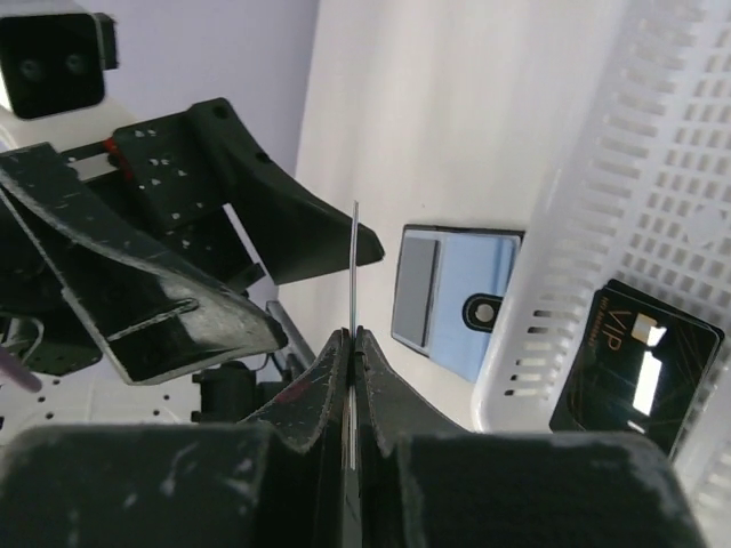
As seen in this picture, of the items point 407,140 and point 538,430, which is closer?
point 538,430

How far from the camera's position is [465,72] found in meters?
0.34

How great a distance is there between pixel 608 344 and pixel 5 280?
29.9cm

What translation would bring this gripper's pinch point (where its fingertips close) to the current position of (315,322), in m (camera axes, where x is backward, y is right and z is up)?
(-0.473, -0.065, -0.042)

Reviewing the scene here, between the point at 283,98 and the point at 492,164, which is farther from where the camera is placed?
the point at 283,98

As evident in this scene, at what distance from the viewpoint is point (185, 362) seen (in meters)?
0.17

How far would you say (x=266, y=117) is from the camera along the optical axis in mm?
785

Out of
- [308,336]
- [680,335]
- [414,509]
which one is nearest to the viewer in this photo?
[414,509]

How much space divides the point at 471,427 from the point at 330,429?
26.1 cm

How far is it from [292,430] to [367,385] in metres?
0.03

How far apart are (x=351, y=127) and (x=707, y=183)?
0.43 metres

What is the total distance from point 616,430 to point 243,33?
0.78m

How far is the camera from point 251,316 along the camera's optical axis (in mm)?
147

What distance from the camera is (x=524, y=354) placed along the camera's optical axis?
238 mm

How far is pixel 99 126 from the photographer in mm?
203

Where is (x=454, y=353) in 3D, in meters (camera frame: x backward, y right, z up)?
(-0.311, 0.062, -0.052)

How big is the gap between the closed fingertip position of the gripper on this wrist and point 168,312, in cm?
7.2

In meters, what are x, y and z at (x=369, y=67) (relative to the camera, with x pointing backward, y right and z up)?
(-0.514, 0.005, 0.242)

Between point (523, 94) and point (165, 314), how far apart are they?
248 millimetres

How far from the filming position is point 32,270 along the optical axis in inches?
9.05

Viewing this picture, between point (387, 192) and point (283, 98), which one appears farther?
point (283, 98)

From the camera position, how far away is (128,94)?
0.70 m

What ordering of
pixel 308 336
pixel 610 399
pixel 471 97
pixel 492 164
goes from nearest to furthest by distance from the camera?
1. pixel 610 399
2. pixel 492 164
3. pixel 471 97
4. pixel 308 336

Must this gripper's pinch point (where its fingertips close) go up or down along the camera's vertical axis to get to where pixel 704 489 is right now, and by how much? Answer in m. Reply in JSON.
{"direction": "down", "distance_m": 0.063}

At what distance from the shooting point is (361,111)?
0.53m

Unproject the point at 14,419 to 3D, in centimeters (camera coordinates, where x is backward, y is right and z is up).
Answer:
(-43.3, -34.4, -13.9)

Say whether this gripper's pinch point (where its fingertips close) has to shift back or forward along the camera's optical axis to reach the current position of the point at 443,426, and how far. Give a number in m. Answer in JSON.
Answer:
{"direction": "back", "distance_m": 0.076}
